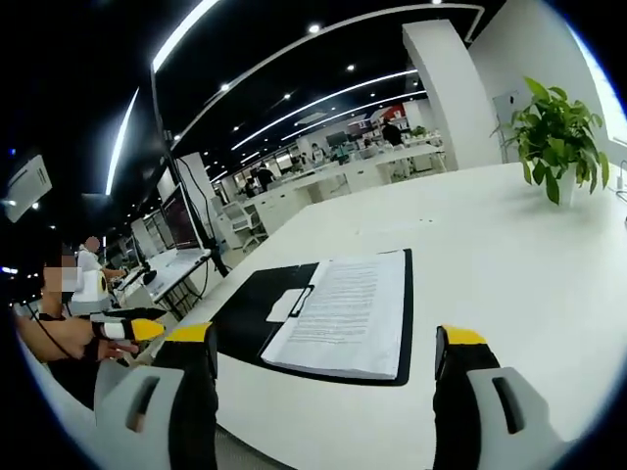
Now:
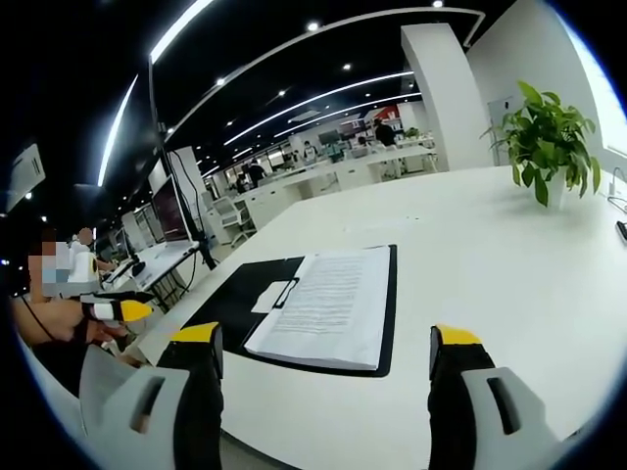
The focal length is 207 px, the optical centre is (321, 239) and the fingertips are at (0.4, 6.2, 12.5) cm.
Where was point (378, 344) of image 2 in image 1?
[397, 352]
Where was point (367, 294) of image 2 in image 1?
[384, 301]
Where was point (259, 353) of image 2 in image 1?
[275, 364]
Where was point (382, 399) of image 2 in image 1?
[399, 407]
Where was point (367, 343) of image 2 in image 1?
[386, 352]
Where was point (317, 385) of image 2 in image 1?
[335, 395]
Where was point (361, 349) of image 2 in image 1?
[380, 358]
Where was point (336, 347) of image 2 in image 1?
[354, 356]
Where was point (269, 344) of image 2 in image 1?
[286, 354]
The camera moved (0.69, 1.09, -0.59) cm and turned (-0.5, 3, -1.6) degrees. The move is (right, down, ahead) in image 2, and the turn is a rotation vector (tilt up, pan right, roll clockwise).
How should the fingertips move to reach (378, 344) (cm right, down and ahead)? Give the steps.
In image 1: (397, 352)
Lens distortion: too large to triangulate
Depth by eye ≈ 23.8 cm
Right of the camera ≈ 7.4 cm
Down from the camera ≈ 13.7 cm
From the fingertips = (right, down, depth) - fingertips = (7.4, 13.7, 23.8) - (0.4, 6.2, 12.5) = (7.0, 7.5, 11.3) cm
If I closed now, would that point be between the fingertips? no
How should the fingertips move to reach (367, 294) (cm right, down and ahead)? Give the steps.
In image 1: (384, 301)
Lens distortion: small
Without the rotation = (384, 301) rotated by (0.5, -3, 1.6) degrees = (370, 300)
Disparity in y = 300 - 294 = 6 px, too small to triangulate
Depth by eye ≈ 33.6 cm
Right of the camera ≈ 7.8 cm
Down from the camera ≈ 9.3 cm
From the fingertips = (right, down, depth) - fingertips = (7.8, 9.3, 33.6) - (0.4, 6.2, 12.5) = (7.4, 3.1, 21.1) cm
If I closed now, would that point be between the fingertips? no
